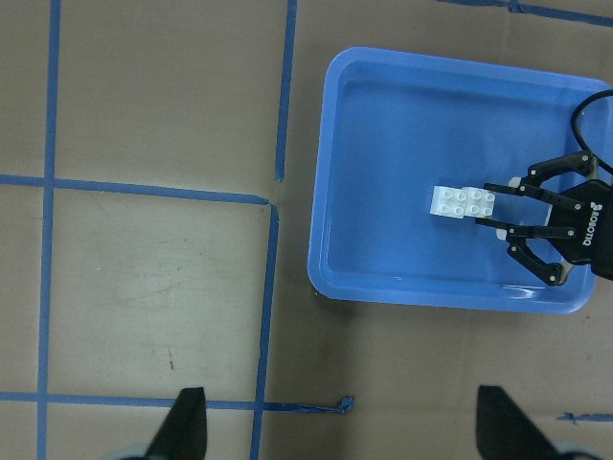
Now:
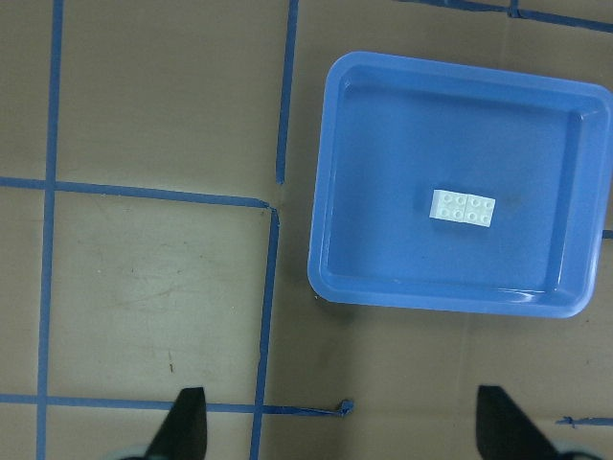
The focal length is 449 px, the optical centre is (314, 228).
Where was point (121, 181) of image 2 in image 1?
[120, 178]
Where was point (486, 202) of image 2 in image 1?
[487, 194]
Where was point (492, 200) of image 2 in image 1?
[493, 193]
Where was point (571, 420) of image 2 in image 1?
[572, 416]
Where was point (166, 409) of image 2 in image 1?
[166, 407]
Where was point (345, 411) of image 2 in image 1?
[345, 408]
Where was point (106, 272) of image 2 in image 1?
[106, 270]
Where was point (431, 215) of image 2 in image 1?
[431, 211]
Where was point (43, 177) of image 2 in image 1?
[42, 175]
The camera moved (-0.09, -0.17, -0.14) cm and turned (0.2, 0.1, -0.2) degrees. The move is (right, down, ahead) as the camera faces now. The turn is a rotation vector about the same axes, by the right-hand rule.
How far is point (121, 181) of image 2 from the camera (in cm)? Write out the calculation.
Match in image 1: (120, 178)
Lens distortion: small
Without the rotation = (120, 178) rotated by (-0.2, -0.1, 0.2) degrees = (119, 179)
Parallax in x = 119 − 121 = -2 px, too small to triangulate
Depth by eye ≈ 46.1 cm
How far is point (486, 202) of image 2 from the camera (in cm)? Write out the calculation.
Match in image 1: (487, 194)
Lens distortion: small
Without the rotation = (487, 194) rotated by (-0.2, -0.1, 0.2) degrees = (486, 196)
Parallax in y = 196 − 202 = -6 px, too small to triangulate
Depth by eye ≈ 47.4 cm
